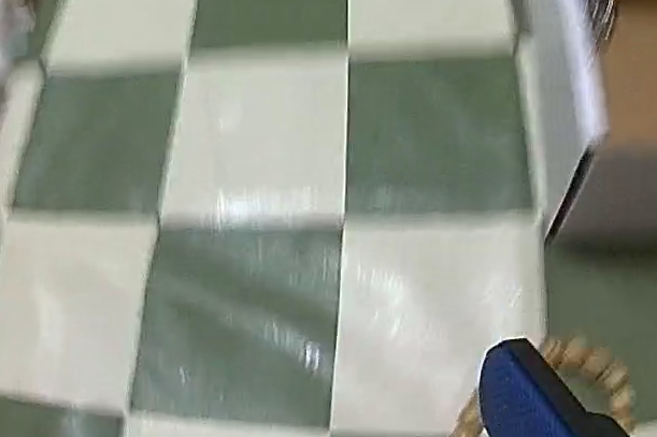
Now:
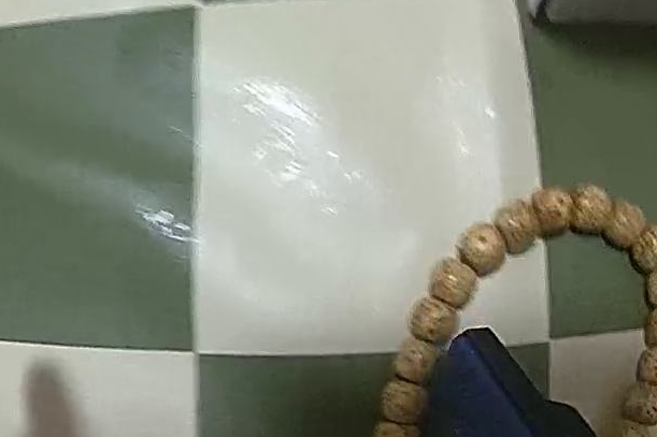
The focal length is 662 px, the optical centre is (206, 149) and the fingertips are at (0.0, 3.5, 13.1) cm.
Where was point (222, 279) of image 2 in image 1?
[346, 390]
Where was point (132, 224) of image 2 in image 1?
[298, 357]
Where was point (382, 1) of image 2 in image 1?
[455, 220]
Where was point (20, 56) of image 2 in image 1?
[225, 242]
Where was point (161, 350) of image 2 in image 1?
[305, 432]
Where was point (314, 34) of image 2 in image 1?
[413, 240]
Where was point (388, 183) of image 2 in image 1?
[452, 335]
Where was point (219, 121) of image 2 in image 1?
[353, 294]
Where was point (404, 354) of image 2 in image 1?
out of view
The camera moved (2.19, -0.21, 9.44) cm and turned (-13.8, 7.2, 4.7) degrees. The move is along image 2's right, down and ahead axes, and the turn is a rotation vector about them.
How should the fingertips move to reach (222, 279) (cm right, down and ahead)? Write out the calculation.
Same point in image 1: (346, 390)
Lens distortion: too large to triangulate
Depth ≈ 13.9 cm
Right of the camera = (x − centre x) × depth / focal length = (222 − 206) × 13.9 / 662 = 0.3 cm
Down from the camera = (y − centre y) × depth / focal length = (279 − 149) × 13.9 / 662 = 2.7 cm
Offset = (right, down, depth) − fingertips = (0.3, 2.7, 13.9) − (0.0, 3.5, 13.1) = (0.3, -0.8, 0.8) cm
Between the fingers? maybe
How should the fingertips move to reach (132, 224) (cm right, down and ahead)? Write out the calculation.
Same point in image 1: (298, 357)
Lens distortion: too large to triangulate
Depth ≈ 14.5 cm
Right of the camera = (x − centre x) × depth / focal length = (132 − 206) × 14.5 / 662 = -1.6 cm
Down from the camera = (y − centre y) × depth / focal length = (224 − 149) × 14.5 / 662 = 1.6 cm
Offset = (right, down, depth) − fingertips = (-1.6, 1.6, 14.5) − (0.0, 3.5, 13.1) = (-1.6, -1.9, 1.4) cm
Between the fingers? no
